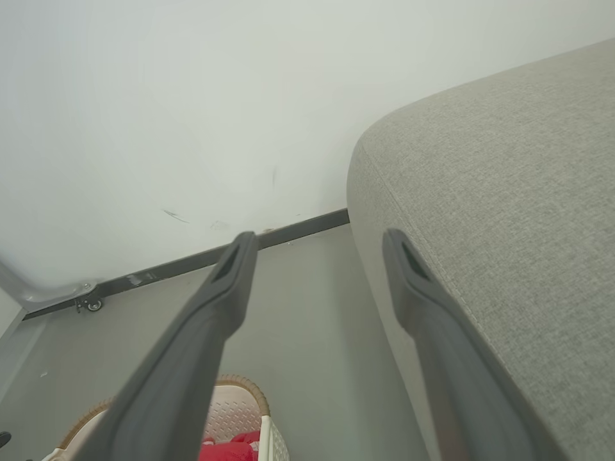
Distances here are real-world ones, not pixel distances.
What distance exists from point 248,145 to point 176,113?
0.510 feet

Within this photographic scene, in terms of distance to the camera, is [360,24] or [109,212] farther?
[109,212]

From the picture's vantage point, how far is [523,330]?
17.1 centimetres

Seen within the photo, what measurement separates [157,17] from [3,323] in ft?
2.674

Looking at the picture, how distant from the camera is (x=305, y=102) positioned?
65.2 cm

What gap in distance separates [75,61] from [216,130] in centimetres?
27.4

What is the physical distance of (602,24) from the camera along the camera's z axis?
2.008 ft

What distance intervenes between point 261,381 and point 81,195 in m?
0.583

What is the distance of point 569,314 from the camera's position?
0.161m

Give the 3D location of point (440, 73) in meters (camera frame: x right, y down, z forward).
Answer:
(0.271, -0.319, 0.647)

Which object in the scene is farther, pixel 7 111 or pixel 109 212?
pixel 109 212

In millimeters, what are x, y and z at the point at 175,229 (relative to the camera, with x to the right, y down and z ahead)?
(-337, -2, 807)

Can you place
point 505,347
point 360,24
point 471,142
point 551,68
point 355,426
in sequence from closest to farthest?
point 505,347, point 471,142, point 551,68, point 355,426, point 360,24

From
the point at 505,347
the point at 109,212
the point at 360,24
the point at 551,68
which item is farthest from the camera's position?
the point at 109,212

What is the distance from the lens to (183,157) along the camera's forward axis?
695mm

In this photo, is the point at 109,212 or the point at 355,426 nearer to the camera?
the point at 355,426

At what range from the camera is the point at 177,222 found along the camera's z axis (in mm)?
795

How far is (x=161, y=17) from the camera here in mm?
535

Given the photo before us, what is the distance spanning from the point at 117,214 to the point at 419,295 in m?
0.835

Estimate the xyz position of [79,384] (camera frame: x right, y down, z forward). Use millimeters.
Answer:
(-505, 343, 686)

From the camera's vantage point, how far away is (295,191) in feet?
2.550

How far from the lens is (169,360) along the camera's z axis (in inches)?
2.61

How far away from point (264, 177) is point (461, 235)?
57.2cm
